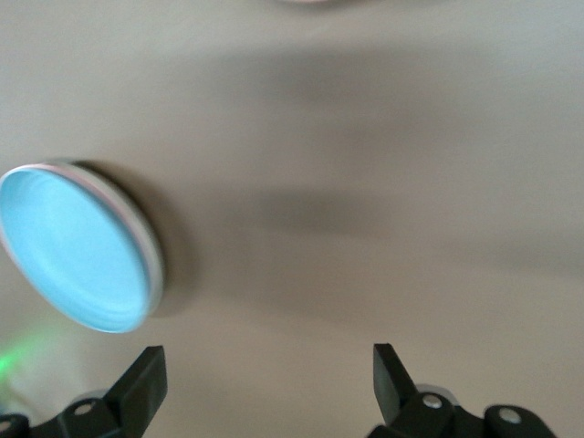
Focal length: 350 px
In the picture from the camera on the wrist, what's the up/down difference between the light blue plate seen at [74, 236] and the gripper's direction line?
1.7 cm up
How far past the fingertips, in the pointing direction, is the light blue plate?
Options: 37.3 cm | 7.8 cm | 13.2 cm | 22.2 cm
22.2 cm
Relative to my fingertips, how far to the side is the light blue plate?
Options: 22.6 cm right | 22.6 cm left
22.6 cm left
